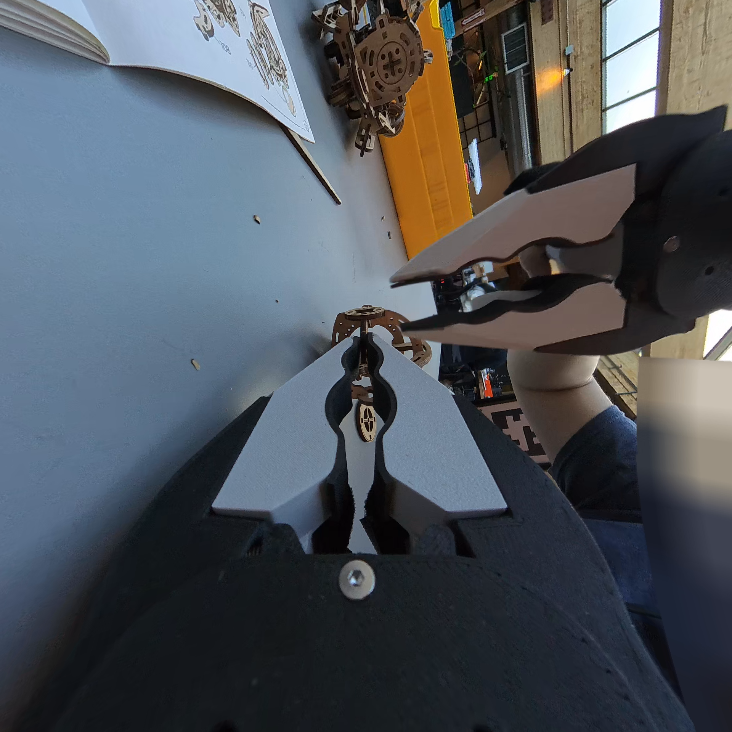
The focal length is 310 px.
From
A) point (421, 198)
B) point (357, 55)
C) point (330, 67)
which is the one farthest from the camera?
point (421, 198)

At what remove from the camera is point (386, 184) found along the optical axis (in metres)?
0.423

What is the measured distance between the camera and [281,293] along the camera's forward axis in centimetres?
14.7

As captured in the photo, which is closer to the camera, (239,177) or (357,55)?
(239,177)

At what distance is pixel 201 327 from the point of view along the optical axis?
0.333 feet

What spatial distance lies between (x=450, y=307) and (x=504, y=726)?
8.404ft

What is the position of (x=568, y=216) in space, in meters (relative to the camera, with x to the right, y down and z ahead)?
(0.083, -0.062, 0.126)

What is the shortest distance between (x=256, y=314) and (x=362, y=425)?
0.105 m

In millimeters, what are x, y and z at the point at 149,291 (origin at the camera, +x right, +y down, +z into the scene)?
(-61, -21, 87)

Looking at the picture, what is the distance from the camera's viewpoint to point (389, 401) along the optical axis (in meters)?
0.097

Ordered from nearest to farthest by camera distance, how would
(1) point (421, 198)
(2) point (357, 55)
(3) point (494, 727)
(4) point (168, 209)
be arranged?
1. (3) point (494, 727)
2. (4) point (168, 209)
3. (2) point (357, 55)
4. (1) point (421, 198)

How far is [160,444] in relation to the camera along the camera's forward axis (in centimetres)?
8.3

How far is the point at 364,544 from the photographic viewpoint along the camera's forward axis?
183 mm

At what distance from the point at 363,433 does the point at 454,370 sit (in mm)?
2974

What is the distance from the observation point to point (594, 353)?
0.491 ft

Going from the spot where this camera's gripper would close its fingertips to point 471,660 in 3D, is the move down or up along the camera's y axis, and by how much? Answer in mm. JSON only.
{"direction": "down", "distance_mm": 55}

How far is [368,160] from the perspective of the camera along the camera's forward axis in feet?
1.147

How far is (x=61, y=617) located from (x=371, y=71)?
349 millimetres

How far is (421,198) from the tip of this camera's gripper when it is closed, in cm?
37.1

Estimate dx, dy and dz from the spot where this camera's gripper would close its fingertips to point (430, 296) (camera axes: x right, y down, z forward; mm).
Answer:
(137, -133, 498)

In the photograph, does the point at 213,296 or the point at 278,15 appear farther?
the point at 278,15

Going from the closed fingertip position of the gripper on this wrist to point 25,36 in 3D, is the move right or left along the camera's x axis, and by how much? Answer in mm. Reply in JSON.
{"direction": "left", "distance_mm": 77}

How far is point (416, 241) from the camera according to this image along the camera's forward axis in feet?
1.528

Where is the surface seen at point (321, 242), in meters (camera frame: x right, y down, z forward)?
(-0.029, -0.080, 0.200)

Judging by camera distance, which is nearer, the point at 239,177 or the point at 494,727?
the point at 494,727

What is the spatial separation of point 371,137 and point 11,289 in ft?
1.027

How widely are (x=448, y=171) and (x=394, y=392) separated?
0.427 m
